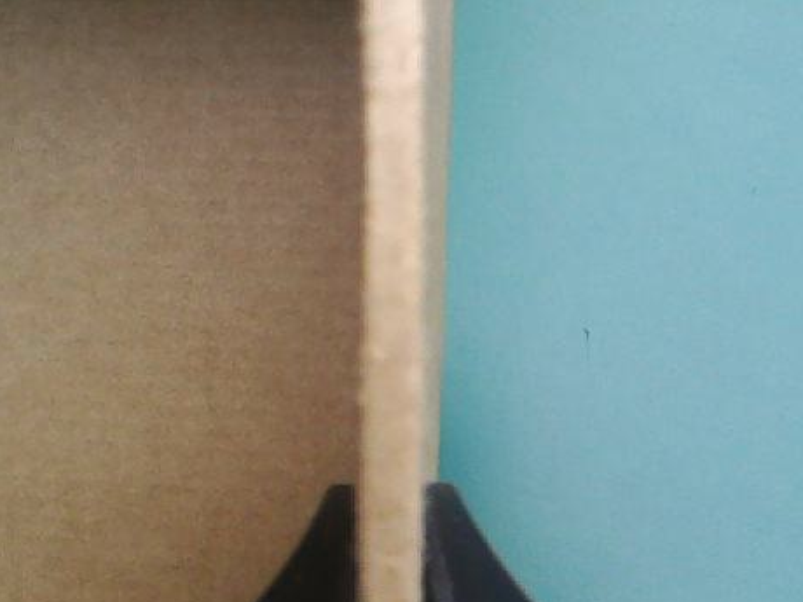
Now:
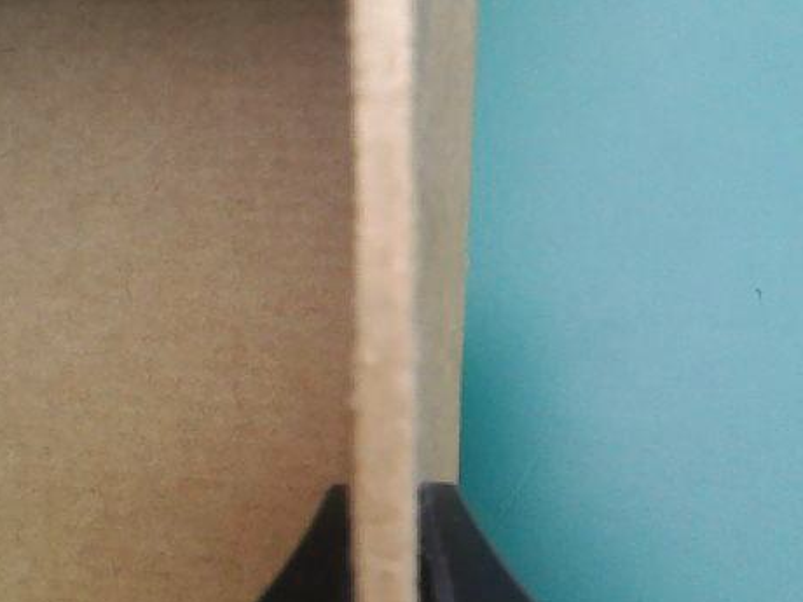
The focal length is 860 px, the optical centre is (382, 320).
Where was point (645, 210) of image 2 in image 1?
[495, 257]
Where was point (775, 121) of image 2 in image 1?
[608, 193]
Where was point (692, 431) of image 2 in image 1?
[515, 447]
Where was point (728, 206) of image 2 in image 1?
[563, 260]
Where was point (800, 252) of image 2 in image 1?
[617, 303]
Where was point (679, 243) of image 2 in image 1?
[521, 287]
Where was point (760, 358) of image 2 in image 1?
[576, 389]
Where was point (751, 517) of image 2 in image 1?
[555, 522]
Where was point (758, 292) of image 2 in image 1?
[580, 334]
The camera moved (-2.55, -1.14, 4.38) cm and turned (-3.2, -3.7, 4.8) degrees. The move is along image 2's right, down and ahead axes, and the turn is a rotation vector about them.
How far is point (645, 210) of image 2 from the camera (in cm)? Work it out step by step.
Match in image 1: (495, 257)
Lens distortion: small
Without the rotation = (495, 257) rotated by (3.2, 3.7, -4.8) degrees = (545, 196)
Disparity in x = 545 - 645 = -100 px
Pixels from centre = 545 - 382 = 163 px
Depth = (focal length · move right - pixels from centre · move ahead) / disparity = (860 · (-2.55) - 163 · 4.38) / (-100) = (-2193 - 713.94) / (-100) = -2906.94 / (-100) = 29.1 cm
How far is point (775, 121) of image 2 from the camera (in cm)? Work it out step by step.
Match in image 1: (608, 193)
Lens distortion: small
Without the rotation = (608, 193) rotated by (3.2, 3.7, -4.8) degrees = (657, 119)
Disparity in x = 657 - 775 = -118 px
Pixels from centre = 657 - 382 = 275 px
Depth = (focal length · move right - pixels from centre · move ahead) / disparity = (860 · (-2.55) - 275 · 4.38) / (-118) = (-2193 - 1204.5) / (-118) = -3397.5 / (-118) = 28.8 cm
